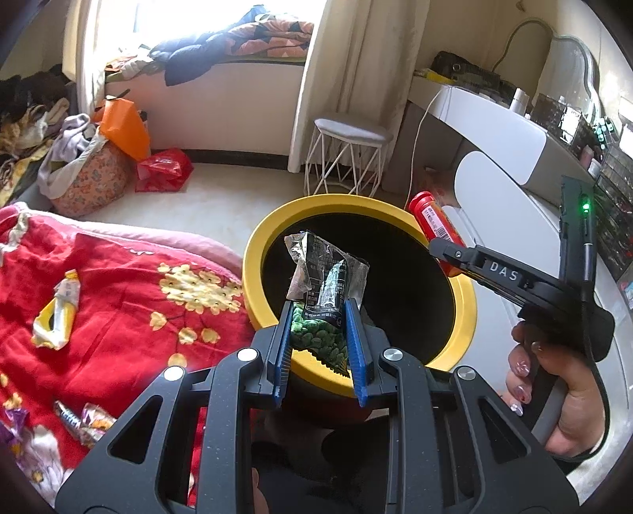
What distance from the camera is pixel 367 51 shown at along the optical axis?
0.83 meters

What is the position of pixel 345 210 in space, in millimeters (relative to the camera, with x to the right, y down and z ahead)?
(40, -58, 340)

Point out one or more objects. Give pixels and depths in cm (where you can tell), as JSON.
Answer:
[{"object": "yellow-and-white wrapper", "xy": [57, 312]}, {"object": "crumpled snack packet", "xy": [323, 285], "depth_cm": 12.6}, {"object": "red floral bedspread", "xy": [119, 285], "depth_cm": 19.0}, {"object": "white wire-legged stool", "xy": [348, 158]}]

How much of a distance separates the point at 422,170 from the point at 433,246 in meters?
1.09

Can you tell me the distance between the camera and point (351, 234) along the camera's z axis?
0.36 m

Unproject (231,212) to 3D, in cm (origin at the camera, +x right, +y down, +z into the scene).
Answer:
(-40.1, -18.6, 109.8)

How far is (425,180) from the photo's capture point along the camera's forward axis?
1046 millimetres

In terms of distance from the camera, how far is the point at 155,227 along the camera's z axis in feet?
3.08

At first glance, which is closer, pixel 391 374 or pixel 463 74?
pixel 391 374

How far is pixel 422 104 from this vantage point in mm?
840

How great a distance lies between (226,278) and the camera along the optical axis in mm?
256

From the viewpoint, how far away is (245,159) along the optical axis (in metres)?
1.38

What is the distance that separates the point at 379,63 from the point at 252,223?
97.9 centimetres

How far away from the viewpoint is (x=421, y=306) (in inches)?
12.71

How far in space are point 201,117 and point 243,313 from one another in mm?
1379

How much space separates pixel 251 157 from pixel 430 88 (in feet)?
3.48

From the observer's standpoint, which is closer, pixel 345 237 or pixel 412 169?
pixel 345 237

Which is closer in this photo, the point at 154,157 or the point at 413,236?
the point at 413,236
